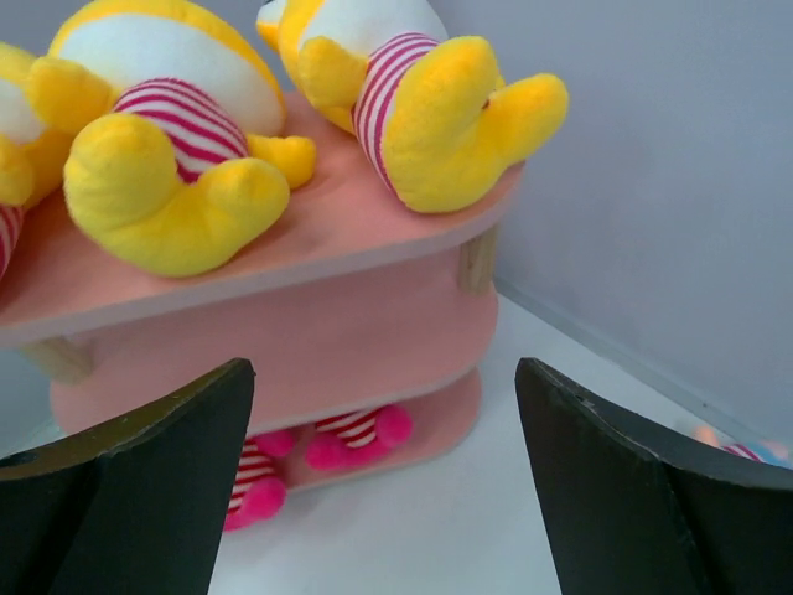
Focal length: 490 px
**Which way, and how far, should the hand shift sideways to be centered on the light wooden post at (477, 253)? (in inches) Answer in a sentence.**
With respect to the gripper tips, the lateral displacement of the light wooden post at (477, 253) is 3 in right.

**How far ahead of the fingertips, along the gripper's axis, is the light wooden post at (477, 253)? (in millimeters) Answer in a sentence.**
The axial distance from the jaws to the light wooden post at (477, 253) is 205 mm.

